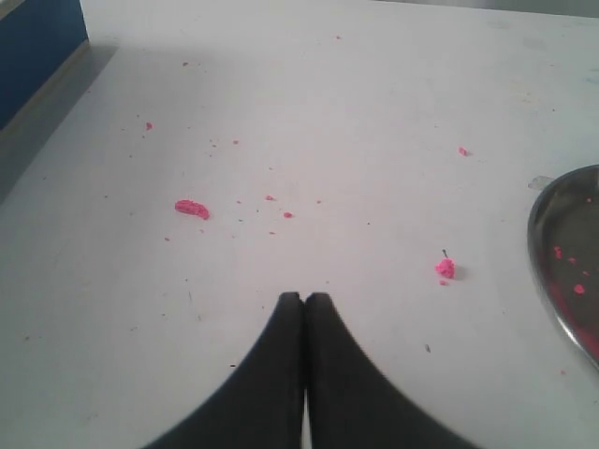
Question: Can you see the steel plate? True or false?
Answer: True

